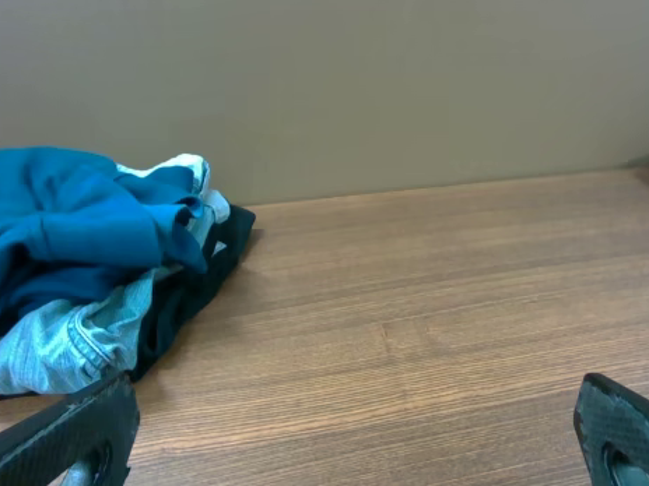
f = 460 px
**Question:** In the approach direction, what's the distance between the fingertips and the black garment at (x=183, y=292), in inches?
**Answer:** 10.3in

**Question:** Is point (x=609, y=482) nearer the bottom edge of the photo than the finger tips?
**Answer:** yes

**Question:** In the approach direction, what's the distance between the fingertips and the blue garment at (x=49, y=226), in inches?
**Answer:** 7.8in

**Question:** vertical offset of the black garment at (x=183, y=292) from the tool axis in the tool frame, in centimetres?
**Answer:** down: 14.6cm

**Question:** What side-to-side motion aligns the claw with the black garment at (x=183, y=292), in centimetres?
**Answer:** left: 15.3cm

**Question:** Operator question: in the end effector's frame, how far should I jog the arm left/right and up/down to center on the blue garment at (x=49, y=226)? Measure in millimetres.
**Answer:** left: 205mm, down: 53mm

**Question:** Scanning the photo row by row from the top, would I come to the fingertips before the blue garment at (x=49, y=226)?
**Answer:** no

